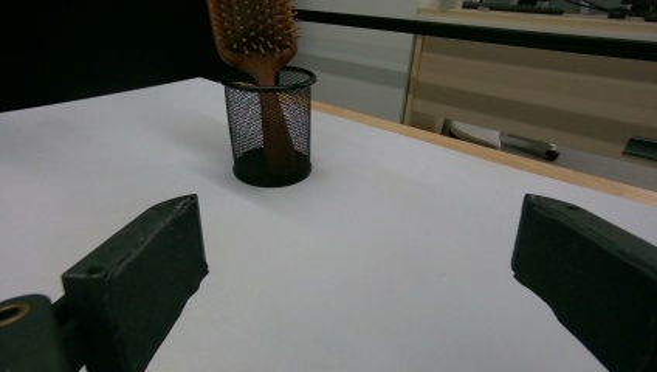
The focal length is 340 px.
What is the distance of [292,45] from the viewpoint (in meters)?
0.337

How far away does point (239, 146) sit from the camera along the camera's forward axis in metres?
0.320

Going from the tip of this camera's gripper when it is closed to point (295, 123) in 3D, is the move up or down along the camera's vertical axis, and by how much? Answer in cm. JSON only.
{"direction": "up", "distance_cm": 6.8}

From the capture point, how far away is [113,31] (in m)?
0.962

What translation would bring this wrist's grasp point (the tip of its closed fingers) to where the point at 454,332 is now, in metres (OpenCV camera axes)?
(0.067, 0.079, 0.088)

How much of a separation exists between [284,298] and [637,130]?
4.545 ft

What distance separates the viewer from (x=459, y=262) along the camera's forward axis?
25.2 cm

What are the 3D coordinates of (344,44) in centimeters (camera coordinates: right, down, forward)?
(8.3, -67.1, 157.7)

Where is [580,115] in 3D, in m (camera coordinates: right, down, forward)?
(0.886, -0.250, 1.167)

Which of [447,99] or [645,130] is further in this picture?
[447,99]

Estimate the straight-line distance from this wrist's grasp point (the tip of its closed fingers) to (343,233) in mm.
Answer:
166

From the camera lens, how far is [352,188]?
13.31 inches

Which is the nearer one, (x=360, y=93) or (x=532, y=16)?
(x=532, y=16)

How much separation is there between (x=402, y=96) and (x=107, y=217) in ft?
4.603

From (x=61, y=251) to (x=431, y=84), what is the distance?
4.758ft

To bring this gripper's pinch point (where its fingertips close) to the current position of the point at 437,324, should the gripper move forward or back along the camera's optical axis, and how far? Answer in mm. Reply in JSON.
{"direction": "forward", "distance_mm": 91}

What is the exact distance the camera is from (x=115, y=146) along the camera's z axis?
0.394 meters

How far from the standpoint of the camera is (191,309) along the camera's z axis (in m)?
0.205

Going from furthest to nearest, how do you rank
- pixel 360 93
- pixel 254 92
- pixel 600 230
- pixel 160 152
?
pixel 360 93 → pixel 160 152 → pixel 254 92 → pixel 600 230

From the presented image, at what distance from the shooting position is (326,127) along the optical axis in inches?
18.84

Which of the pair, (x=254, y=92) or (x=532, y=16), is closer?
(x=254, y=92)

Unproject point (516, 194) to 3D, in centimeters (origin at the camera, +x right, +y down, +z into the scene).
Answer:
(19.5, 0.8, 34.3)

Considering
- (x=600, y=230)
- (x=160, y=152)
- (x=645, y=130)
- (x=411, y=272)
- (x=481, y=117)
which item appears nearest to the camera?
(x=600, y=230)

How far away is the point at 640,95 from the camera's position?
3.444 ft

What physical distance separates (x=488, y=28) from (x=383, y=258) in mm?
975

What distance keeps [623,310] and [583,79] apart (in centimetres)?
137.7

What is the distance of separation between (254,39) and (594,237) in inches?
12.53
